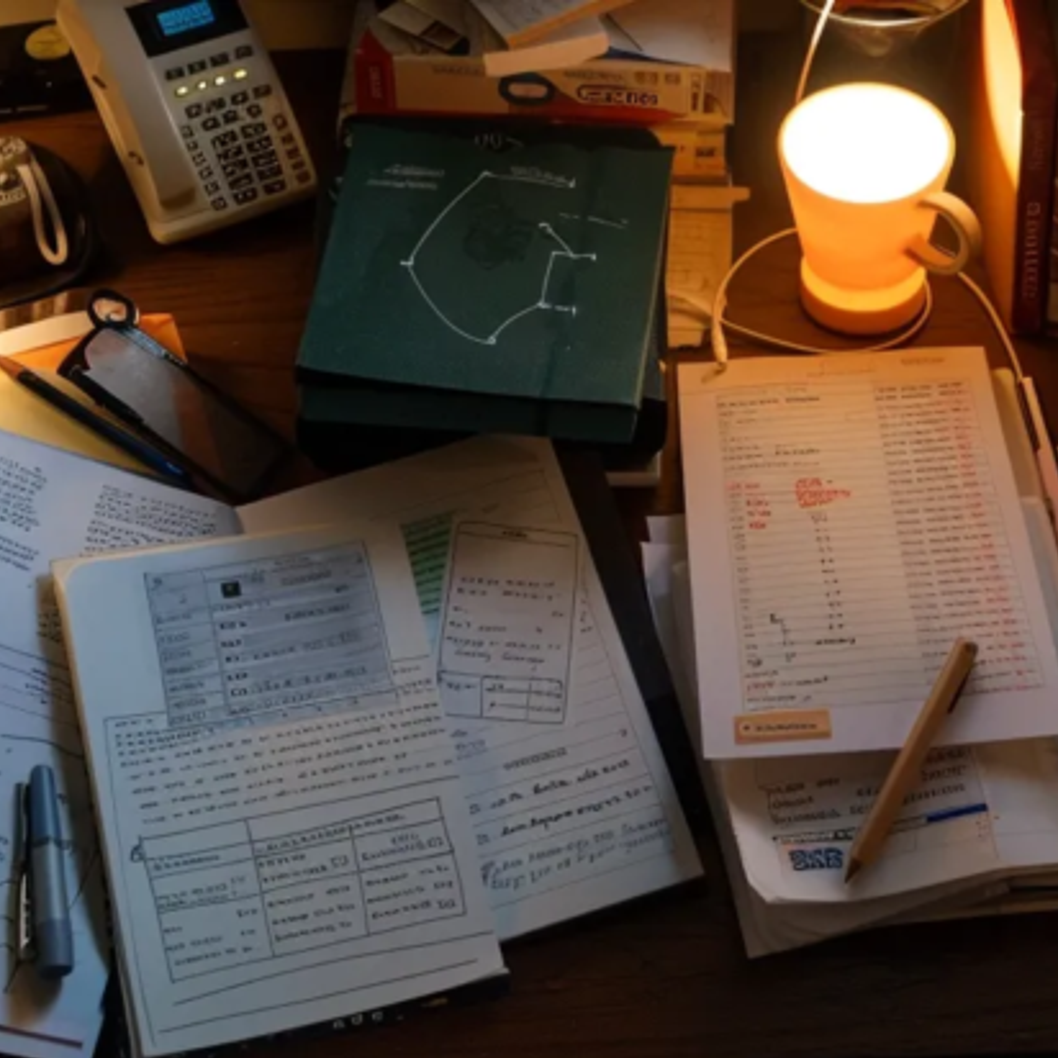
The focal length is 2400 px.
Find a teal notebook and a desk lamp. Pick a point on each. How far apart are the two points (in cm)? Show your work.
Teal notebook: pixel (491, 283), depth ~ 110.5 cm
Desk lamp: pixel (871, 204), depth ~ 113.8 cm
Gap across the image ~ 18.2 cm
Depth gap = 113.8 - 110.5 = 3.3 cm
Straight-line distance = sqrt(gap across the image**2 + depth gap**2) = sqrt(18.2**2 + 3.3**2) = 18.5 cm
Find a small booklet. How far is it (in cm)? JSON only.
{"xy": [861, 555], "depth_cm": 110.8}
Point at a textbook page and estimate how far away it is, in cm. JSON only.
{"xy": [273, 787], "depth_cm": 102.8}
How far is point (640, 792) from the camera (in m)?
1.05
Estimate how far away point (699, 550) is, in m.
1.11
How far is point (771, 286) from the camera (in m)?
1.24
